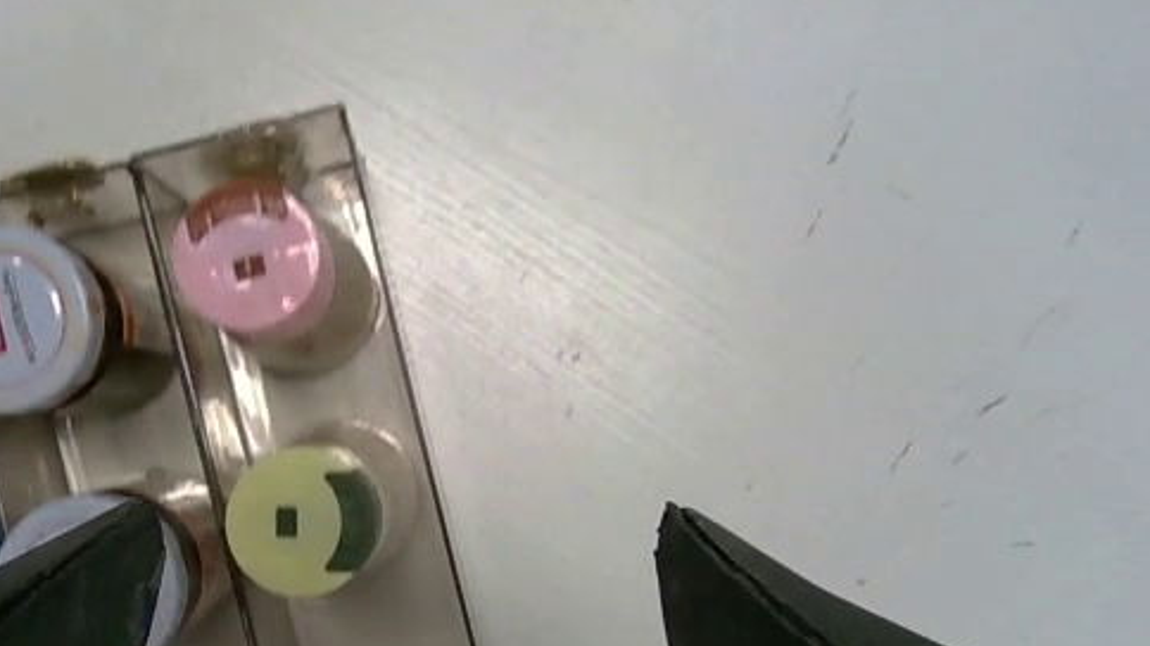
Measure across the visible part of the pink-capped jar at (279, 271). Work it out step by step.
True size ≈ 4.5 cm
Opposite edges: (228, 334), (322, 220)
Apparent size = √((322 - 228)² + (334 - 220)²) = 148 px
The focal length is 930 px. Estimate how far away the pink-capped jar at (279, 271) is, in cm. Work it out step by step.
Distance from the camera = focal length · true size / apparent size = 930 · 4.5 / 148 = 28.3 cm
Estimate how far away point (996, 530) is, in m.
0.391
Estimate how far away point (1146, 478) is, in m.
0.389
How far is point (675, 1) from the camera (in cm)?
39.2
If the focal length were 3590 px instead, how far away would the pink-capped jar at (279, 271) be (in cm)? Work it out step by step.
Distance from the camera = focal length · true size / apparent size = 3590 · 4.5 / 148 = 109.2 cm
